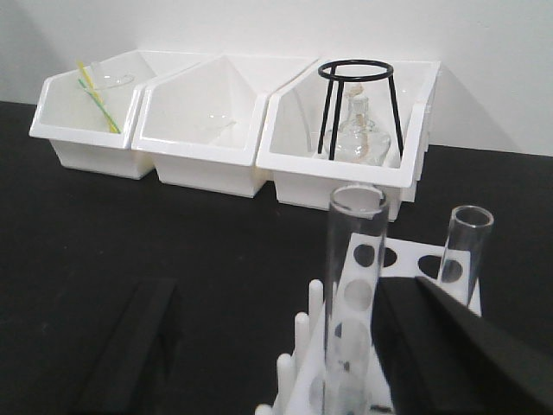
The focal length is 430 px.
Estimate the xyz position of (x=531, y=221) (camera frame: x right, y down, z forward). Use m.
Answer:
(0.250, 0.028, 0.424)

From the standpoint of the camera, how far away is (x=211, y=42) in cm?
65.0

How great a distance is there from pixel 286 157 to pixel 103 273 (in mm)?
202

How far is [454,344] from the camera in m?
0.083

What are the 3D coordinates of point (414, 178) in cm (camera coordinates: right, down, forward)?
(13.8, -1.5, 43.1)

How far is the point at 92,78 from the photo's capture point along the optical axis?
60.2 centimetres

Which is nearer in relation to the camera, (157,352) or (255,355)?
(157,352)

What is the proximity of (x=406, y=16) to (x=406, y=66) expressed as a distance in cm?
5.8

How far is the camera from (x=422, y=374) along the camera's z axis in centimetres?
7.6

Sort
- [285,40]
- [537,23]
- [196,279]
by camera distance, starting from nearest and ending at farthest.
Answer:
[196,279] → [537,23] → [285,40]

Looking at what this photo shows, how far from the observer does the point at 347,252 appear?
12.5cm

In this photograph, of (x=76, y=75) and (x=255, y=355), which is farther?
(x=76, y=75)

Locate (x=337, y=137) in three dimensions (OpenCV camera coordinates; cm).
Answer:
(6.8, -6.3, 47.4)

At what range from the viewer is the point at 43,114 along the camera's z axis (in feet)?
1.807

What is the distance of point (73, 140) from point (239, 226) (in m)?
0.243

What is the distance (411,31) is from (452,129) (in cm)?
13.9

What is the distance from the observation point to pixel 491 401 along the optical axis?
0.069m

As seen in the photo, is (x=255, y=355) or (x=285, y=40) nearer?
(x=255, y=355)

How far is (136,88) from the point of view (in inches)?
19.92

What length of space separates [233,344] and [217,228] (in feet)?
0.501

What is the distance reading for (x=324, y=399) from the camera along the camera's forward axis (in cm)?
16.2

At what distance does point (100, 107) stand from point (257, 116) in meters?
0.264

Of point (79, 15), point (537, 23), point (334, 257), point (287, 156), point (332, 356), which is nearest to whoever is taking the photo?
point (334, 257)
